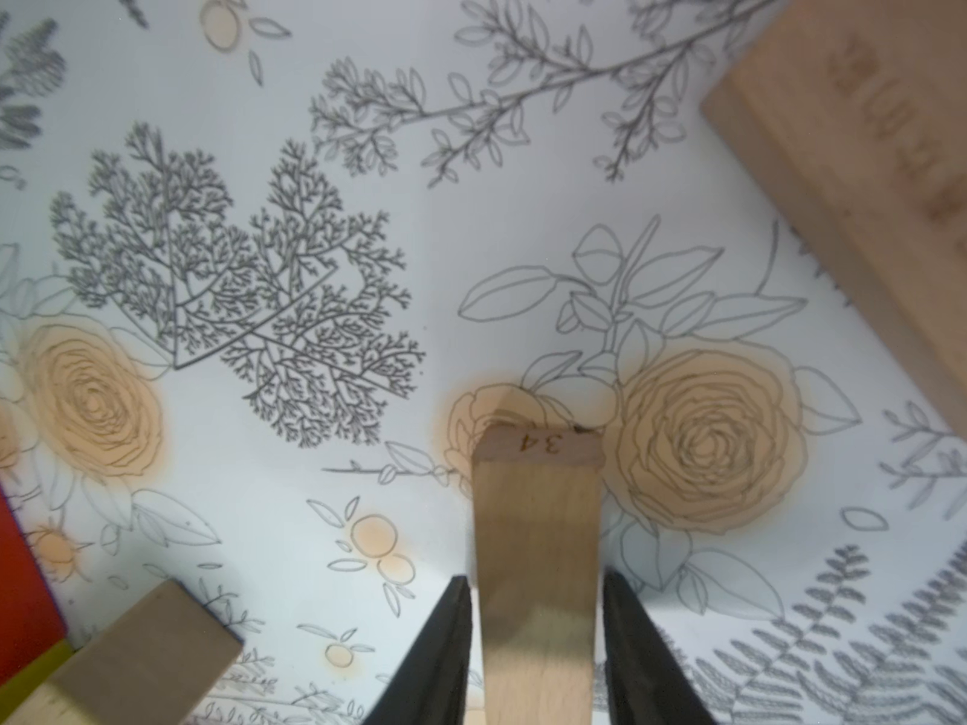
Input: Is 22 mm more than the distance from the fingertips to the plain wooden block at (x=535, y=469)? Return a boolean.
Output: False
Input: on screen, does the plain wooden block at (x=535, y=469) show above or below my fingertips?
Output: Above
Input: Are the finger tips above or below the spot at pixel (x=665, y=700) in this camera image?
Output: Above
